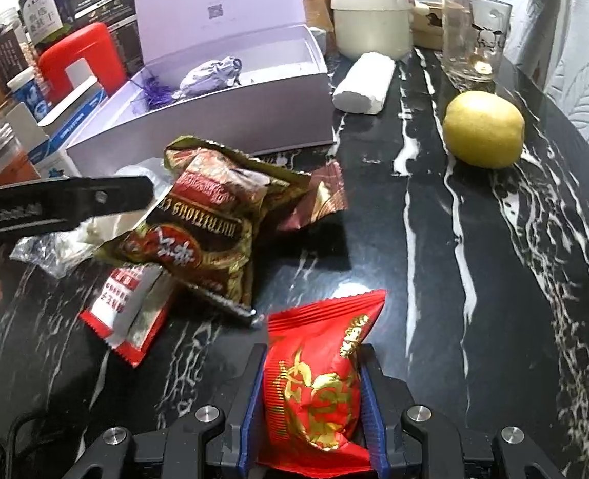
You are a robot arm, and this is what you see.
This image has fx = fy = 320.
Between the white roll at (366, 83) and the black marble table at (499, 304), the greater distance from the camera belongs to the white roll.
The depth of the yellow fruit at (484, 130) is 0.159m.
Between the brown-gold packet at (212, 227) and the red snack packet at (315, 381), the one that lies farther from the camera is the brown-gold packet.
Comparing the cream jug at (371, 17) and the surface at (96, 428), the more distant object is the cream jug at (371, 17).
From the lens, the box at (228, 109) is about 0.208m away.
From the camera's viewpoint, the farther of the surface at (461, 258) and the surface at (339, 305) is the surface at (461, 258).
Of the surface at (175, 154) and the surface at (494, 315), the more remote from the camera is the surface at (175, 154).
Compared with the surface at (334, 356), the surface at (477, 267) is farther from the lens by 0.051m.
